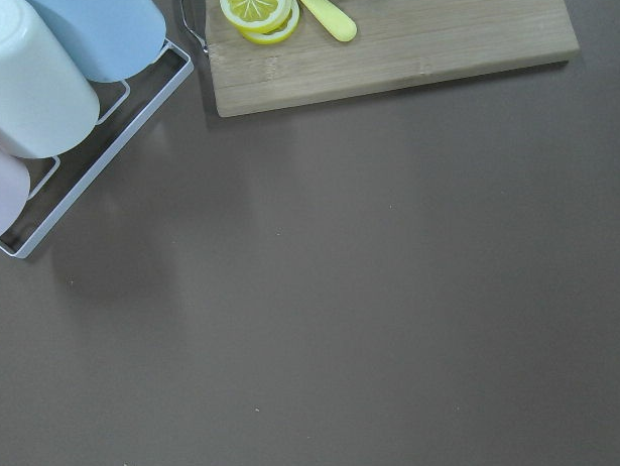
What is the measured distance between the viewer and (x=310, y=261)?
15.65 inches

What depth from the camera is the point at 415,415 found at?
14.70 inches

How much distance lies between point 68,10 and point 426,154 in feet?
0.956

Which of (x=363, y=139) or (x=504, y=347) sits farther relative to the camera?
(x=363, y=139)

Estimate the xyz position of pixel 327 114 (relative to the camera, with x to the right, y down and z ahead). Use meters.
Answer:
(0.015, -0.107, 0.424)

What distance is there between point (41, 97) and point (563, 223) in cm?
40.9

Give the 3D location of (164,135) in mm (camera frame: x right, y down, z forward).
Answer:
(-130, -87, 420)

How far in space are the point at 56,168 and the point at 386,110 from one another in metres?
0.295

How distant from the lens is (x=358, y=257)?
39.8cm

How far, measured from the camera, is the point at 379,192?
0.410 metres

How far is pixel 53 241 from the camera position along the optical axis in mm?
399

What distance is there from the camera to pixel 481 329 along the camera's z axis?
38.7 centimetres

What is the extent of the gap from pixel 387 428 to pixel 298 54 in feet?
1.065

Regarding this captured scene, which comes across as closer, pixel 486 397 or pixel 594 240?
pixel 486 397

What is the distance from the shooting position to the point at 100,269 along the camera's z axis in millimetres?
395

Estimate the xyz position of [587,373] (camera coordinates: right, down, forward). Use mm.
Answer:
(226, 115, 381)

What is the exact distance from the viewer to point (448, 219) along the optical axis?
15.97 inches

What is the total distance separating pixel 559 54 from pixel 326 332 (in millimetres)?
324

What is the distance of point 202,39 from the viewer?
1.409 feet

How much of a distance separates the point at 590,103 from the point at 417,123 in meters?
0.160

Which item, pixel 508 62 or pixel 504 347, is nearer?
pixel 504 347
